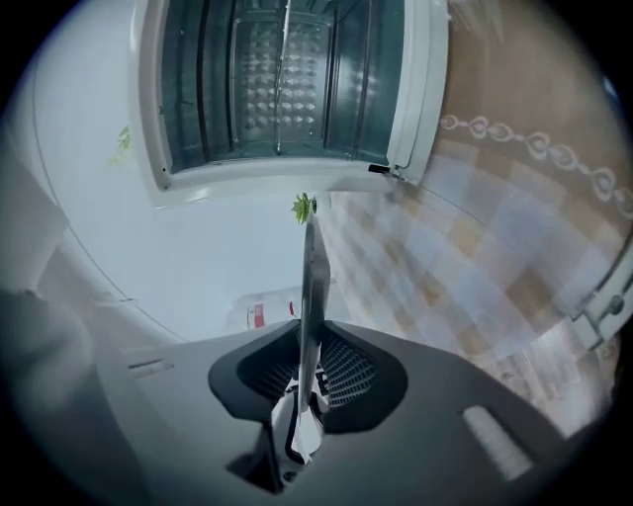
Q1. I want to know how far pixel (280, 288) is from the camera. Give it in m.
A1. approximately 0.908 m

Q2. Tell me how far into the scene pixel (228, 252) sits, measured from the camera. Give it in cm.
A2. approximately 63.3 cm

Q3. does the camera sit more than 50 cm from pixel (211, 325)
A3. yes

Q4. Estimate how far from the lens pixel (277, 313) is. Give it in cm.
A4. approximately 84.8 cm

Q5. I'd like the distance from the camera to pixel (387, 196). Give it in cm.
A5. approximately 18.9 cm

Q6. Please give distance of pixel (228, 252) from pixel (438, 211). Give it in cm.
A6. approximately 73.0 cm

